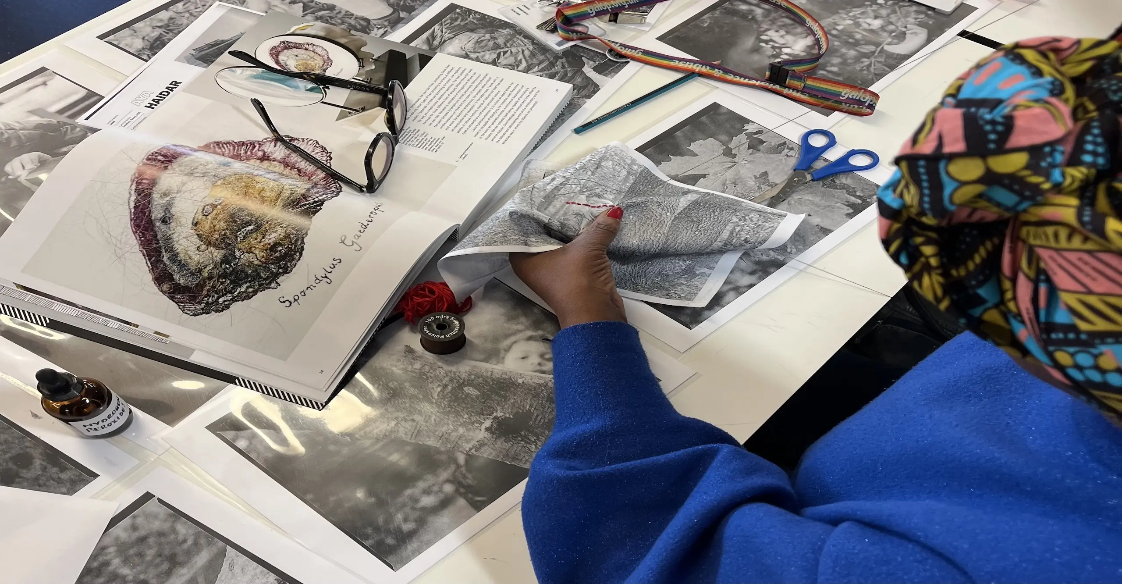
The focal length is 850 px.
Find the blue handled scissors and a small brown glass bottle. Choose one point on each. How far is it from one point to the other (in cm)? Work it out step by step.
Blue handled scissors: pixel (818, 174), depth ≈ 59.1 cm
Small brown glass bottle: pixel (83, 403), depth ≈ 45.2 cm
Offset in the image plane ≈ 45.5 cm
Depth offset = 59.1 - 45.2 = 13.9 cm
Distance = √(offset in the image plane² + depth offset²) = √(45.5² + 13.9²) = 47.6 cm
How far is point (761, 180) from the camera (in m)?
0.589
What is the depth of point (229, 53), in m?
0.660
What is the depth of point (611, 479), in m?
0.412
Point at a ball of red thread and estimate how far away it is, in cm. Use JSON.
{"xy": [430, 301], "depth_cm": 50.5}
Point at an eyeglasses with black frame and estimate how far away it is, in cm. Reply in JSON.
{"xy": [313, 93], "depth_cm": 63.1}
